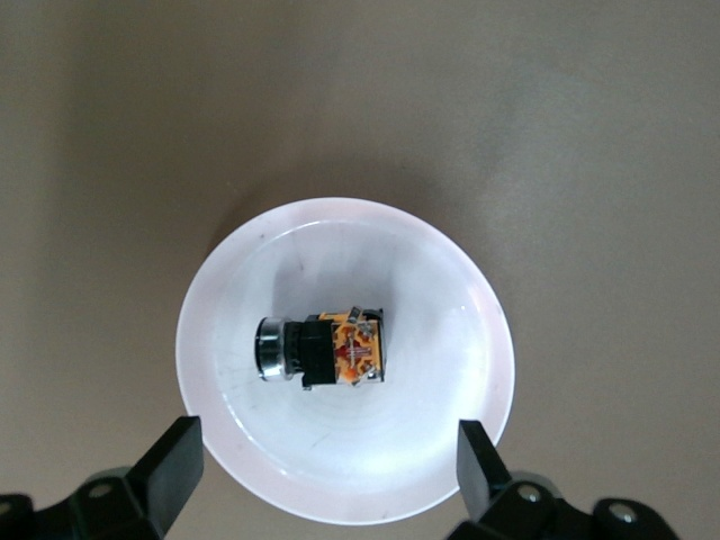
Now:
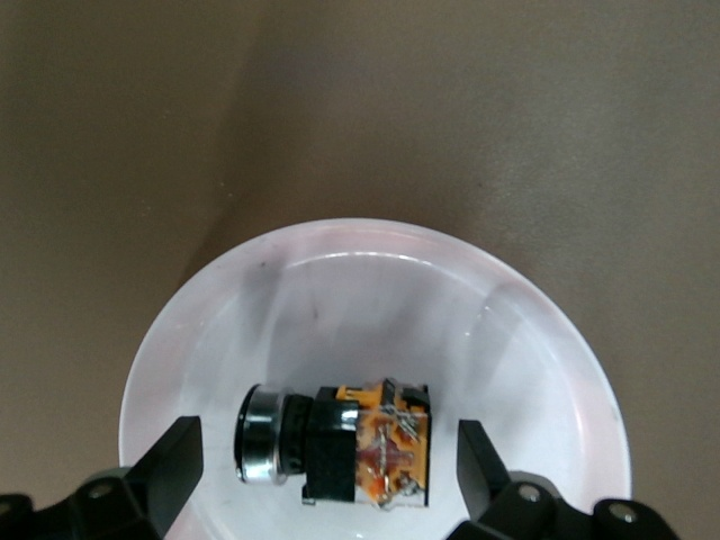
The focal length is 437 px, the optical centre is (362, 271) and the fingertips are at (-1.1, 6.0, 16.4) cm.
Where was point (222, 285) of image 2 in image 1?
[235, 253]
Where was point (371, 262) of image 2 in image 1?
[335, 227]
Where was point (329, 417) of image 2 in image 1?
[315, 331]
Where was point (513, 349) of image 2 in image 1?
[434, 278]
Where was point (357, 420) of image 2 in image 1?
[332, 330]
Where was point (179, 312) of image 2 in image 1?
[208, 274]
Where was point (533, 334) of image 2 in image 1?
[447, 268]
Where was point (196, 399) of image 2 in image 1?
[225, 334]
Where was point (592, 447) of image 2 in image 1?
[489, 335]
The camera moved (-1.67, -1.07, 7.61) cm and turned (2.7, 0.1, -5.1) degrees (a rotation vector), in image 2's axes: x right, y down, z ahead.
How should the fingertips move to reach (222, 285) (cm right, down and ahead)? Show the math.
Match in image 1: (235, 253)
Lens distortion: small
With the camera's turn undone = (235, 253) rotated by (-2.7, -0.1, 5.1) degrees = (236, 262)
Shift in y = 262 - 285 = -23 px
Pixels from centre = 262 - 271 = -9 px
Depth = (focal length × move down - pixels from centre × move ahead) / shift = (437 × (-1.07) - (-9) × 7.61) / (-23) = (-467.59 - (-68.49)) / (-23) = -399.1 / (-23) = 17.4 cm
Right of the camera = (x - centre x) × depth / focal length = (222 - 362) × 17.4 / 437 = -5.6 cm
Down from the camera = (y - centre y) × depth / focal length = (285 - 271) × 17.4 / 437 = 0.6 cm
Offset = (right, down, depth) - fingertips = (-5.6, 0.6, 17.4) - (-1.1, 6.0, 16.4) = (-4.5, -5.4, 1.0) cm
Would closing now pinch that exact spot? no
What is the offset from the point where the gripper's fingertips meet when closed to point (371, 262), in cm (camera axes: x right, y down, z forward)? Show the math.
Match in image 1: (335, 227)
Lens distortion: small
With the camera's turn undone = (335, 227) rotated by (-2.7, -0.1, 5.1) degrees = (337, 245)
Shift in x = 337 - 371 = -34 px
Pixels from centre = 337 - 362 = -25 px
Depth = (focal length × move right - pixels from centre × move ahead) / shift = (437 × (-1.67) - (-25) × 7.61) / (-34) = (-729.79 - (-190.25)) / (-34) = -539.54 / (-34) = 15.9 cm
Right of the camera = (x - centre x) × depth / focal length = (371 - 362) × 15.9 / 437 = 0.3 cm
Down from the camera = (y - centre y) × depth / focal length = (262 - 271) × 15.9 / 437 = -0.3 cm
Offset = (right, down, depth) - fingertips = (0.3, -0.3, 15.9) - (-1.1, 6.0, 16.4) = (1.4, -6.3, -0.5) cm
Would closing now pinch that exact spot? no
